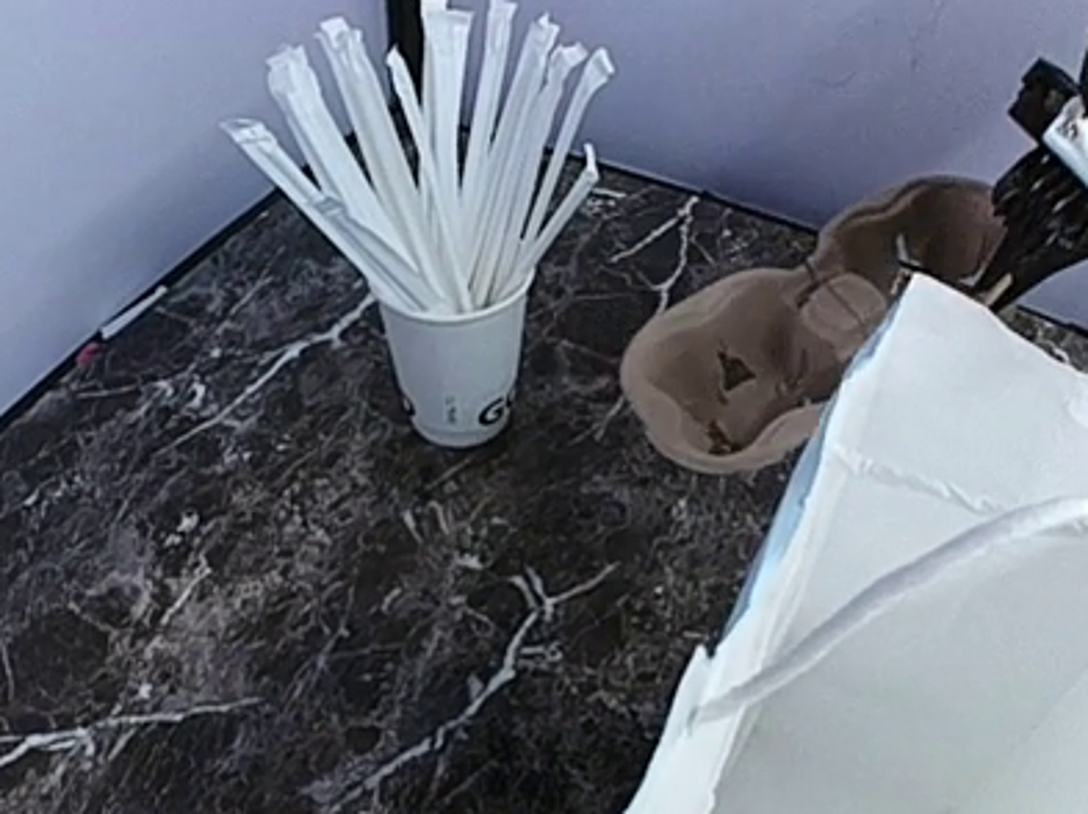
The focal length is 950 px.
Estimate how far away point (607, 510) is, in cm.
52.3
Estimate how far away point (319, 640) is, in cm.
47.1
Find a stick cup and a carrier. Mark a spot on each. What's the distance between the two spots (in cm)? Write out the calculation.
Stick cup: at (455, 369), depth ~ 50.5 cm
Carrier: at (759, 355), depth ~ 44.6 cm
Gap across the image ~ 14.9 cm
Depth gap = 50.5 - 44.6 = 5.9 cm
Distance = sqrt(gap across the image**2 + depth gap**2) = sqrt(14.9**2 + 5.9**2) = 16.0 cm
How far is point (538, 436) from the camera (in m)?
0.563
